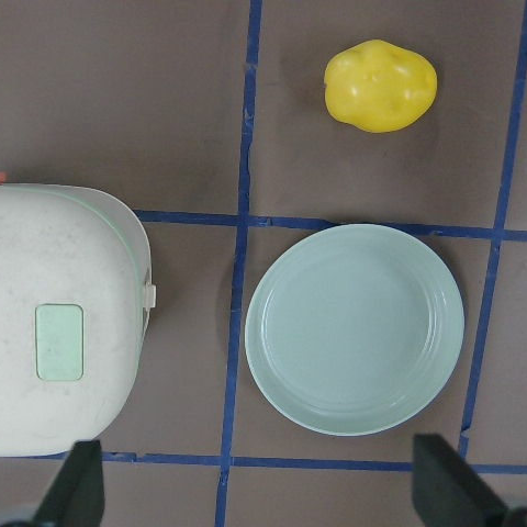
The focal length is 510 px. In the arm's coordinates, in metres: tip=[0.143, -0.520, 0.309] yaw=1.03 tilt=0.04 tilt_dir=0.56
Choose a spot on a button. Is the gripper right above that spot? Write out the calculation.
Button: at (58, 321)
Where the gripper would land: (220, 286)
Offset right in the image ≈ -0.096 m
Offset up in the image ≈ 0.014 m, after correcting for the viewing angle (in raw pixels, the point is below the landing spot)
Image right, in the arm's axes = (cos(yaw), sin(yaw)) = (cos(1.03), sin(1.03)) = (0.515, 0.857)
Image up, in the arm's axes = (-sin(yaw), cos(yaw)) = (-0.857, 0.515)
Move = offset right × image right + offset up × image up = -0.096 × (0.515, 0.857) + 0.014 × (-0.857, 0.515) = (-0.061, -0.075) m
New position = tip + move = (0.143, -0.520) + (-0.061, -0.075) = (0.082, -0.595) m
Distance to move = √((-0.061)² + (-0.075)²) = 0.097 m
Lined up (within 0.02 m)? 0.097 ≥ 0.02, so no
